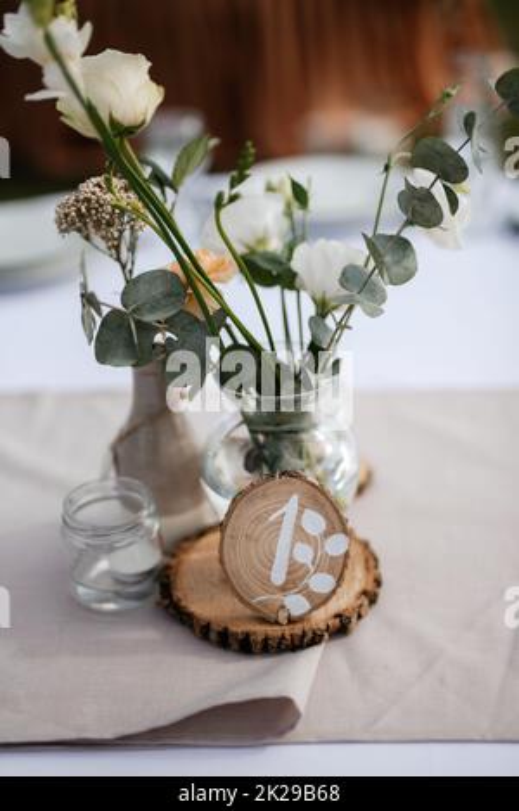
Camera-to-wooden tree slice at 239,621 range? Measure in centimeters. ~101.8 cm
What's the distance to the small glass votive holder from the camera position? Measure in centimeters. ~103.2 cm
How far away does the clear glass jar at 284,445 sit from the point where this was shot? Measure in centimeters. ~103.8 cm
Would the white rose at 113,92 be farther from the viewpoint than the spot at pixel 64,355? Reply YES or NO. NO
